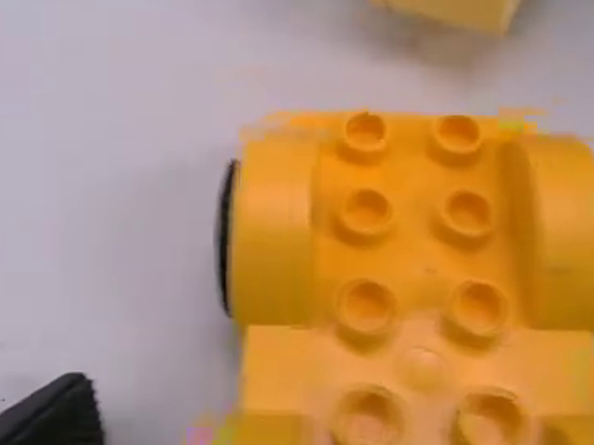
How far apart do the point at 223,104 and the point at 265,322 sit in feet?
0.220

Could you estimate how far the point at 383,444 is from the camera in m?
0.081

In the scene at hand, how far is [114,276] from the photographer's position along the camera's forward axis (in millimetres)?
121

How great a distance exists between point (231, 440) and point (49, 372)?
0.049 meters

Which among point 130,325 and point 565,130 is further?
point 565,130

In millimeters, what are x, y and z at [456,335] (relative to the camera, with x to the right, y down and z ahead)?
(22, 16, 87)

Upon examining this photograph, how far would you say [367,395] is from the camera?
0.083 m

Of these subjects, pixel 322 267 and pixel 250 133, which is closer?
pixel 322 267

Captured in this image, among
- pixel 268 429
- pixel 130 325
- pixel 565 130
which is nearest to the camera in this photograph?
pixel 268 429

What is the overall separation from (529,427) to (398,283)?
26mm

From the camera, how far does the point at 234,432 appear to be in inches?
3.05

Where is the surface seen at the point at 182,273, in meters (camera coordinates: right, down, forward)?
(-0.021, 0.009, 0.121)

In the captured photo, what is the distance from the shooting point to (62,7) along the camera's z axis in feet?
0.534

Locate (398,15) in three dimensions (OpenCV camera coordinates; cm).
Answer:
(2.6, -5.4, 15.9)

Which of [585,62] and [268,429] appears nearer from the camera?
[268,429]

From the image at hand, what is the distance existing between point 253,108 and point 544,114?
6.6 centimetres

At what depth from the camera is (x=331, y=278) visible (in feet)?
0.310

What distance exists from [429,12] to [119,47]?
0.246 feet

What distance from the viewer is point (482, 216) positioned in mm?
98

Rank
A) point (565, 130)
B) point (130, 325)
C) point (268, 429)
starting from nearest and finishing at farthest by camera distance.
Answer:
point (268, 429) → point (130, 325) → point (565, 130)

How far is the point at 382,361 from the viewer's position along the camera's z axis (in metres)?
0.088

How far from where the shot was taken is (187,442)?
10.5cm

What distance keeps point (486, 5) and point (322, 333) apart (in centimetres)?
7.6
